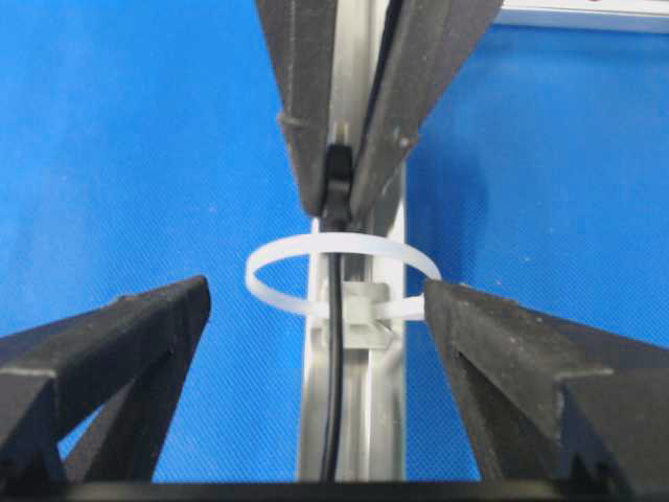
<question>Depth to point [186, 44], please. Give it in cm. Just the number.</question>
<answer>28.0</answer>
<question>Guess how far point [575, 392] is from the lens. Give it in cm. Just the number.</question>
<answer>8.9</answer>
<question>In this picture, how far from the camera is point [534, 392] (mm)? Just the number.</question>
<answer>98</answer>
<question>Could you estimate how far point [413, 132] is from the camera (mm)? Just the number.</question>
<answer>161</answer>
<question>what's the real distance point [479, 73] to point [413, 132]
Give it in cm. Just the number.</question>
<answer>13.0</answer>
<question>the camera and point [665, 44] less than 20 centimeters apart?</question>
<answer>No.</answer>
